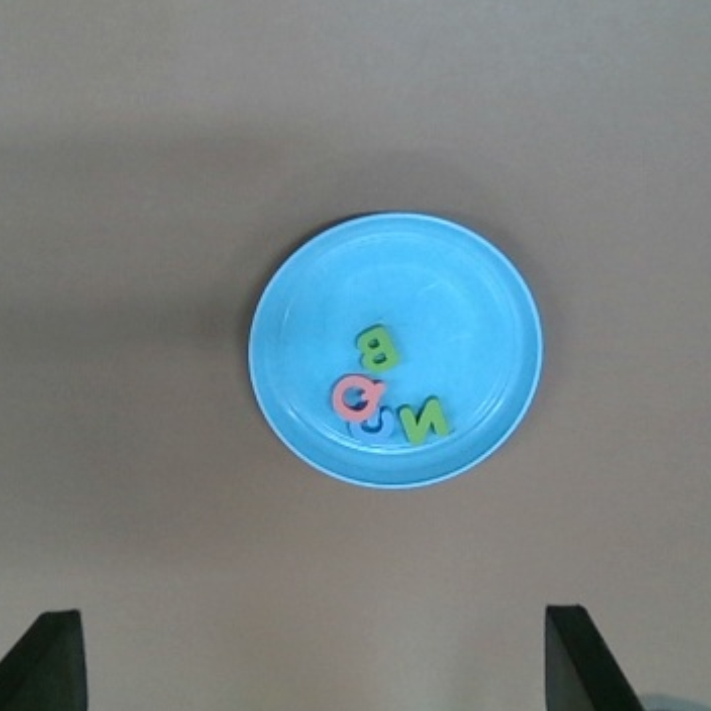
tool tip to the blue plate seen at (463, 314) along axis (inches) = 15.0
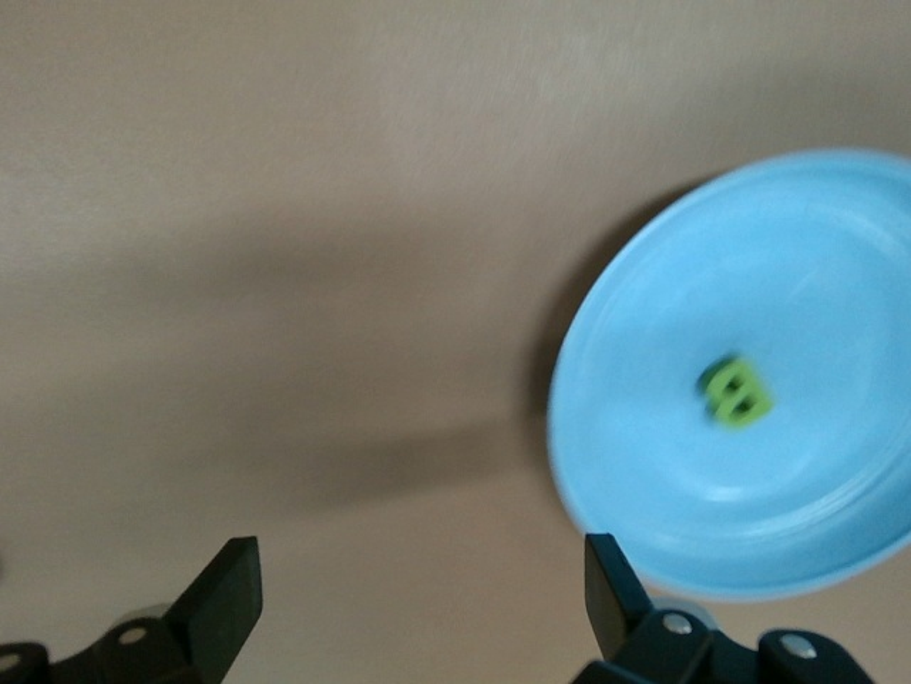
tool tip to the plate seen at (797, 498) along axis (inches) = 3.7
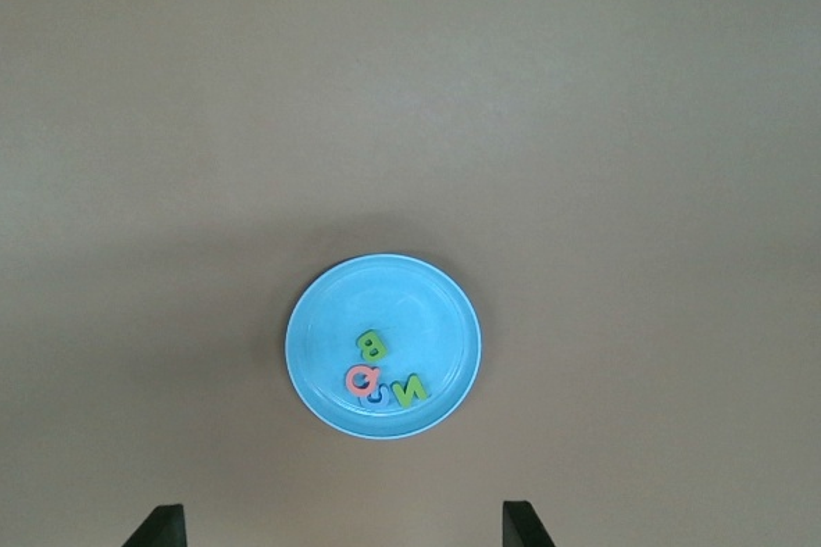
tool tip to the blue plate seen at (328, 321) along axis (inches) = 15.5
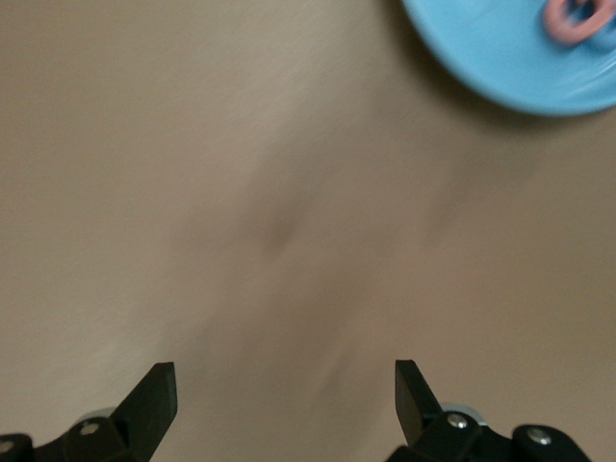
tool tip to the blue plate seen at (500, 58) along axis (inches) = 2.5
